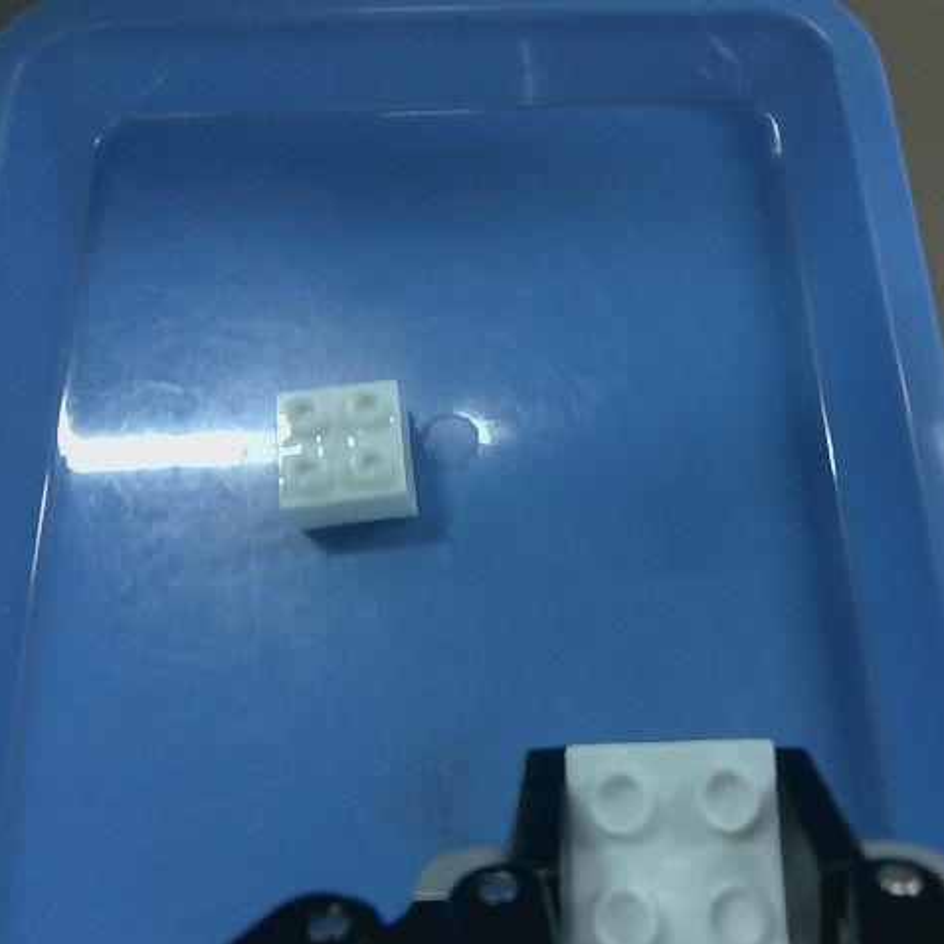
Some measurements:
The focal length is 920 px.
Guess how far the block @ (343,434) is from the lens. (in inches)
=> 9.4 inches
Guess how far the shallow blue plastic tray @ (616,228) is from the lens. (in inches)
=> 11.3 inches
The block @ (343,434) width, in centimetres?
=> 3.3 centimetres
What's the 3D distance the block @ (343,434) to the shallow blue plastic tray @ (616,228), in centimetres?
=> 10.9 centimetres
